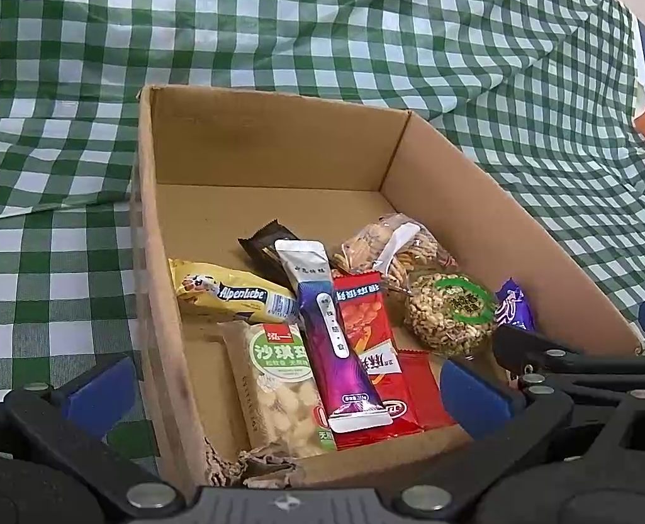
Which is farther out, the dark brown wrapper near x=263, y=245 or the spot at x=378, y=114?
spot at x=378, y=114
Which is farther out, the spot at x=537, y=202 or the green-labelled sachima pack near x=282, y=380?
spot at x=537, y=202
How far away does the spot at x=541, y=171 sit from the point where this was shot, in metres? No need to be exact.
0.83
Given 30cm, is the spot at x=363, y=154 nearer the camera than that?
No.
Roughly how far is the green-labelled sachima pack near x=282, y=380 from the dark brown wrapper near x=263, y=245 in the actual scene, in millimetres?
133
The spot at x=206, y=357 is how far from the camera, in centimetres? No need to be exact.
29
